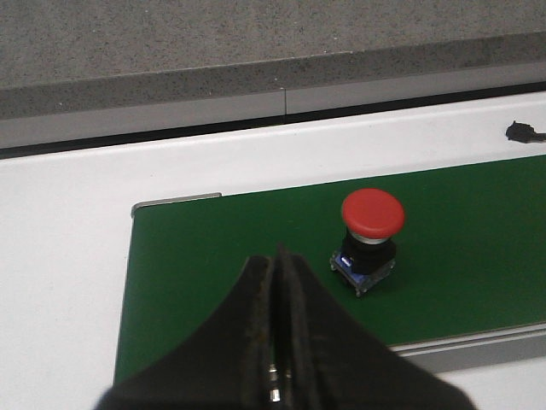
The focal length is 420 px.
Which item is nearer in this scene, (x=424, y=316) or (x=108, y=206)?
(x=424, y=316)

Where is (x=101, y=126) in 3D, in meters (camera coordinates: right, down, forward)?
(-0.211, -0.072, 0.514)

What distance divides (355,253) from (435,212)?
0.11 metres

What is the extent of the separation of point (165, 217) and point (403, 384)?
317mm

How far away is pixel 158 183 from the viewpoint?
479 mm

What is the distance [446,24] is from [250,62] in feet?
0.79

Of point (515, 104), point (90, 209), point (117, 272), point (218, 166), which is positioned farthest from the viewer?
point (515, 104)

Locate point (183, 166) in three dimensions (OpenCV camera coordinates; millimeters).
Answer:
(-107, -23, 496)

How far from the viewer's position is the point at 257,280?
101 mm

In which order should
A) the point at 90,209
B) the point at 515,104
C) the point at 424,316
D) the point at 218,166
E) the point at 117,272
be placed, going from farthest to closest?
the point at 515,104 → the point at 218,166 → the point at 90,209 → the point at 117,272 → the point at 424,316

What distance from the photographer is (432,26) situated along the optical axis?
19.69 inches

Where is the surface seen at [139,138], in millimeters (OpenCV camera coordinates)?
(-171, -60, 535)

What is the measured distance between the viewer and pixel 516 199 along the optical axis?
0.35 meters

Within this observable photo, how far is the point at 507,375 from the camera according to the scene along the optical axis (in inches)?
12.66

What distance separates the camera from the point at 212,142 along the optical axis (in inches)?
20.66

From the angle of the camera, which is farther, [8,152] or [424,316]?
[8,152]

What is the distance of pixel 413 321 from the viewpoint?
286mm

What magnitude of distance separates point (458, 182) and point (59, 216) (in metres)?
0.40

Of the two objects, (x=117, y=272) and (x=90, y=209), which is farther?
(x=90, y=209)

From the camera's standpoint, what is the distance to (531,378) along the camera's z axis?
1.046 ft

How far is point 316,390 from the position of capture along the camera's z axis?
0.211 ft

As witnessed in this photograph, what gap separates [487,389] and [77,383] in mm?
316

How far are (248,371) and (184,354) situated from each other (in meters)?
0.01
